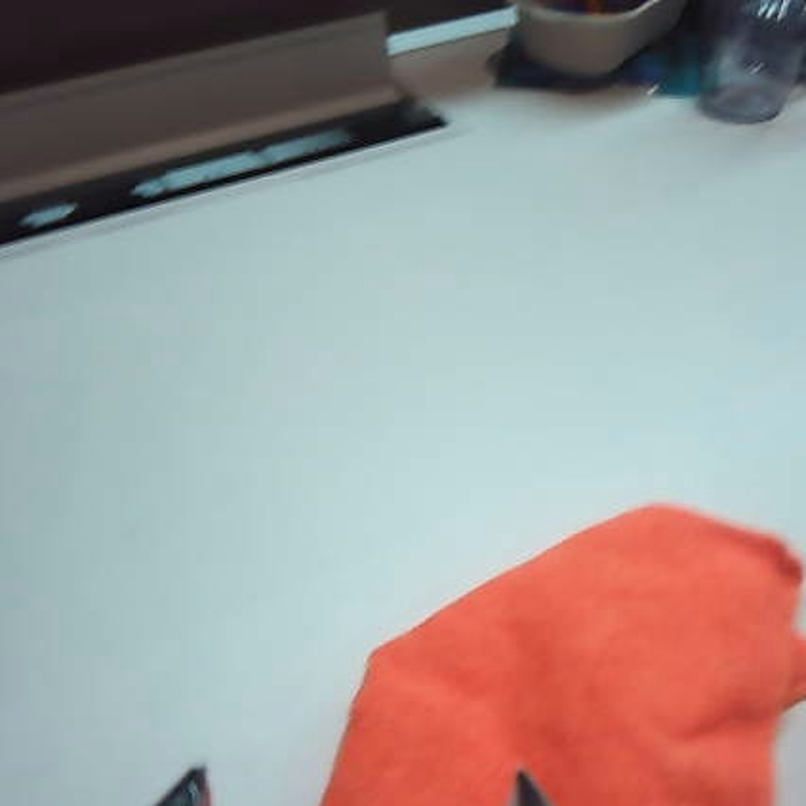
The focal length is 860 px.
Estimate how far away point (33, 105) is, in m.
0.579
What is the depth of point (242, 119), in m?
0.655
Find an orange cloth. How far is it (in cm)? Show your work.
Location: (616, 723)
Endpoints: (351, 709), (787, 709)
Apparent size = 787 - 351 = 436 px
Physical size ≈ 15.5 cm
Depth = focal length × physical size / apparent size = 860 × 15.5 / 436 = 30.6 cm
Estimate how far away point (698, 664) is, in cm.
31.0
